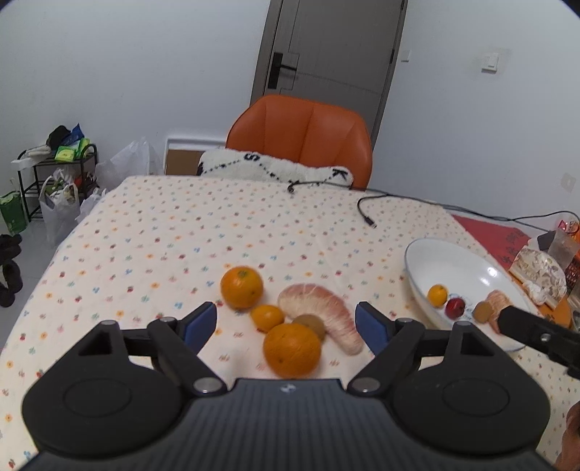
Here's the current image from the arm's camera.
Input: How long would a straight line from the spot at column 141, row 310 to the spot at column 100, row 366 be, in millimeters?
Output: Roughly 173 mm.
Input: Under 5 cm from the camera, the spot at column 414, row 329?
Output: No.
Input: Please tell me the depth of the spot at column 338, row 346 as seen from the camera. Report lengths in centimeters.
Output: Roughly 22.1 cm.
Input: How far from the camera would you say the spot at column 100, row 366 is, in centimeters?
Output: Roughly 5.6 cm.
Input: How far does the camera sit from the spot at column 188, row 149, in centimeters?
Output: Roughly 147.3 cm.
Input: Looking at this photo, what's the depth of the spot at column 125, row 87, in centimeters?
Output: Roughly 122.8 cm.
